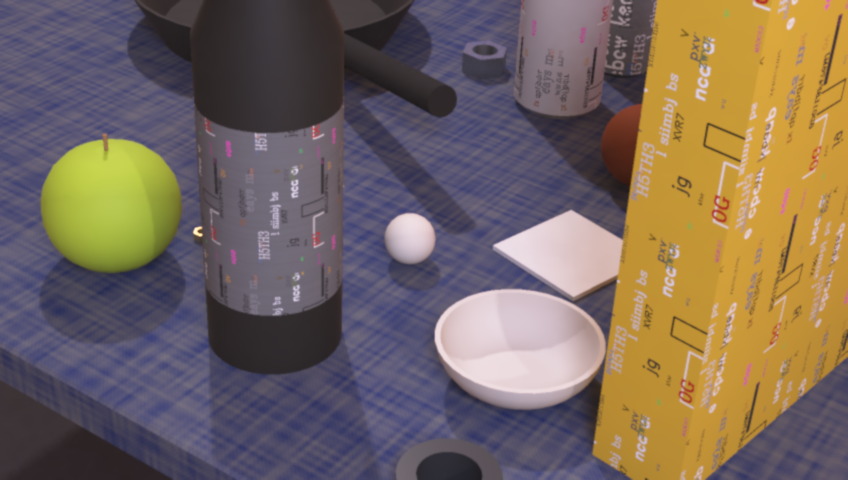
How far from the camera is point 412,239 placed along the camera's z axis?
0.811m

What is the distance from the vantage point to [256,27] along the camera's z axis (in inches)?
24.85

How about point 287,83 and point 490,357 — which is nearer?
point 287,83

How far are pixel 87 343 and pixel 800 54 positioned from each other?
16.48 inches

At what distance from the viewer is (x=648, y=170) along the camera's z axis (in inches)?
23.31

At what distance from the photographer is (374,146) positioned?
0.954 metres

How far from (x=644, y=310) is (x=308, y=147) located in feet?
0.600

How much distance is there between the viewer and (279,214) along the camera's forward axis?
2.231 feet

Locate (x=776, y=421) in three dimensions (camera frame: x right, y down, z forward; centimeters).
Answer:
(18.9, 9.7, 71.9)

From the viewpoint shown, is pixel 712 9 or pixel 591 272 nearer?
pixel 712 9

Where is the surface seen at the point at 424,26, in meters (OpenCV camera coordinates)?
(0.000, -0.180, 1.131)

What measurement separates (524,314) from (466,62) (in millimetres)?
343

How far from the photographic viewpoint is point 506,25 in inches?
44.87

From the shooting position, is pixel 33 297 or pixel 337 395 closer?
pixel 337 395

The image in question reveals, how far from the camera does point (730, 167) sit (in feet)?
1.838

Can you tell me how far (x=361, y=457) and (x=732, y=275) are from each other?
212 mm

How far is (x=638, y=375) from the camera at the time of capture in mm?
645
